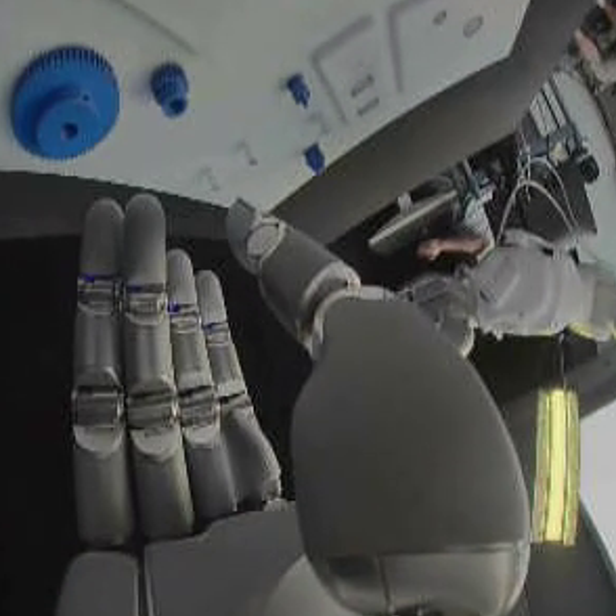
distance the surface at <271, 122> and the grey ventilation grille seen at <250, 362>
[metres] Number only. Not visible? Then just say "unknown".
unknown
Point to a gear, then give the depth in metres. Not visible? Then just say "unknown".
<66, 101>, 0.092 m
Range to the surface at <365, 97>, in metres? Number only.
0.250
